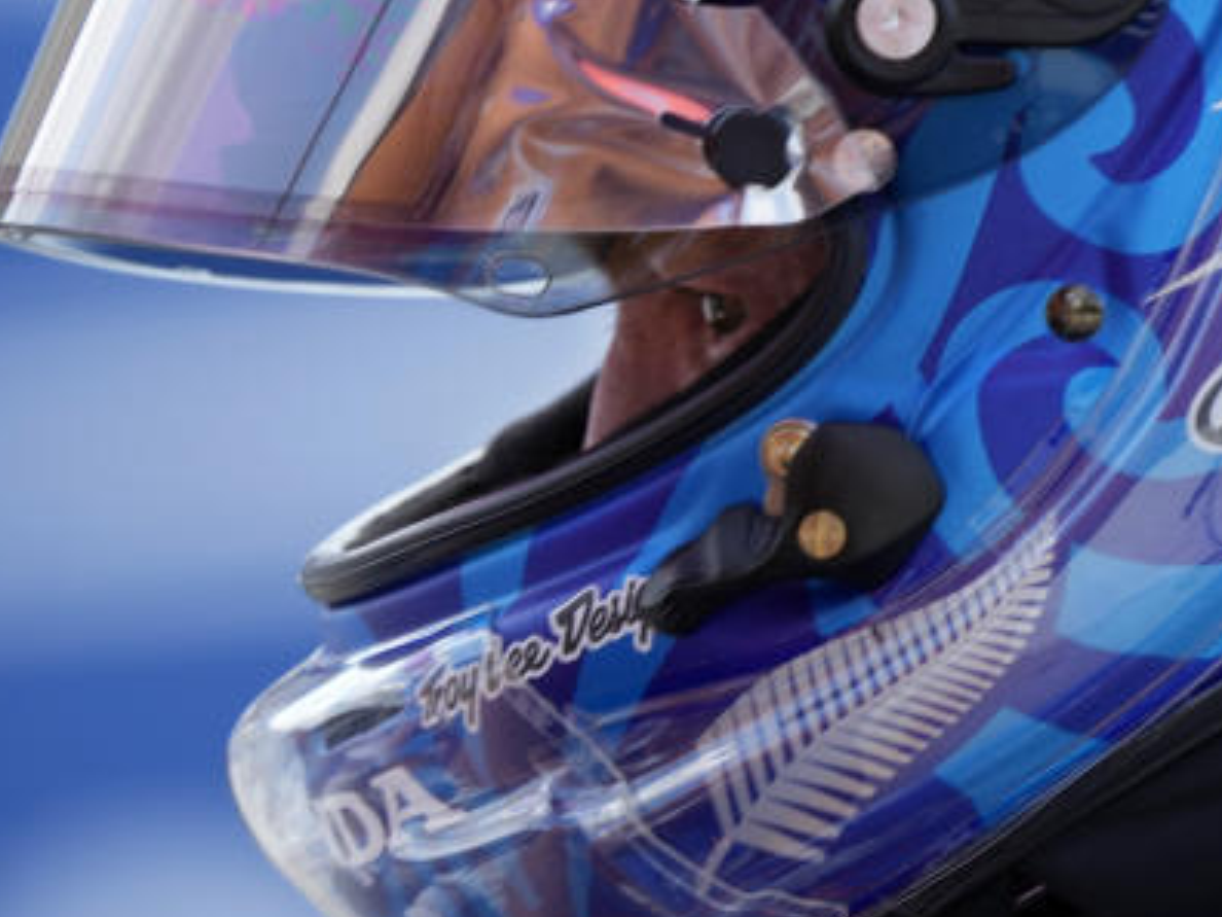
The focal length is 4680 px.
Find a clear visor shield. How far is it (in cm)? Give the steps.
Location: (448, 41)
Endpoints: (41, 60), (1069, 78)
Size in pixels = √((1069 - 41)² + (78 - 60)²) = 1028 px
True size ≈ 18.0 cm
Distance = focal length × true size / size in pixels = 4680 × 18.0 / 1028 = 81.9 cm
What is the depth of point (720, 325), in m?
0.856
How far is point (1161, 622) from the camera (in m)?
0.825
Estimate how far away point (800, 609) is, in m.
0.828
